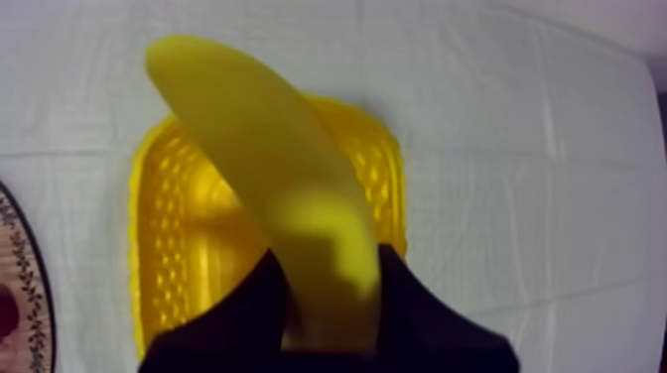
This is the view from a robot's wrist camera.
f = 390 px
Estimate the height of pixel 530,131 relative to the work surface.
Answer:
About 0.000 meters
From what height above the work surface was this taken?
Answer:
About 0.340 meters
